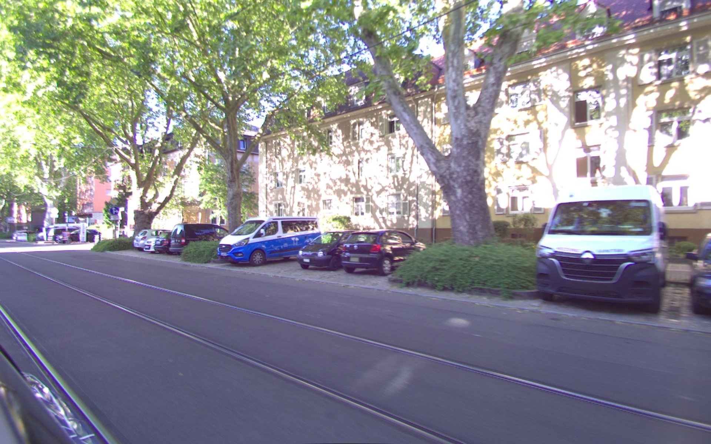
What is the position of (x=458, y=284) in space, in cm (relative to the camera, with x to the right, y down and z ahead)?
(258, 146, 877)

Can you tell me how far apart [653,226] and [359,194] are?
22349mm

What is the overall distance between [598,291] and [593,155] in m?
15.2

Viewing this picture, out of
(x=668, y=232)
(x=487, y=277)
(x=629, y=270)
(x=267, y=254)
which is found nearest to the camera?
(x=629, y=270)

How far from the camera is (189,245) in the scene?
18.7 m

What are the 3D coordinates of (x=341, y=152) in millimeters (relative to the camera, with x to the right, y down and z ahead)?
(-673, -5310, 29734)

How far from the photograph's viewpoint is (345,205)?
29.3 m

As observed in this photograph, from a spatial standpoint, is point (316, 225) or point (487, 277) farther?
point (316, 225)

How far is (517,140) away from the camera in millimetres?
21157

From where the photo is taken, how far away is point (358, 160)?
94.2 feet

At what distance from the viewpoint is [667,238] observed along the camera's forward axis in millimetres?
6773

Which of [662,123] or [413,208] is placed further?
[413,208]

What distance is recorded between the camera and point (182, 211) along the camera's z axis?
4739cm

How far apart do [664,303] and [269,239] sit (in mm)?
12832

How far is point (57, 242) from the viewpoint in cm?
3846

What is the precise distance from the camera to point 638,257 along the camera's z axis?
6.41 metres

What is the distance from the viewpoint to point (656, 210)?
6984 mm

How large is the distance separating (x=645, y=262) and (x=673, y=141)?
14.8 metres

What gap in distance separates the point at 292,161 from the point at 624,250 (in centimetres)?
2972

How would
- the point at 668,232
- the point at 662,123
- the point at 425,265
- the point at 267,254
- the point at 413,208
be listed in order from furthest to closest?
the point at 413,208 → the point at 662,123 → the point at 267,254 → the point at 425,265 → the point at 668,232

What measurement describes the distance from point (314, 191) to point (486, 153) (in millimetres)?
22597

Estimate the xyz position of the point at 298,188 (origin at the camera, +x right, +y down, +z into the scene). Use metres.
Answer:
(-4.60, -2.84, 33.08)

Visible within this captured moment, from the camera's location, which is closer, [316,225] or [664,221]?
[664,221]
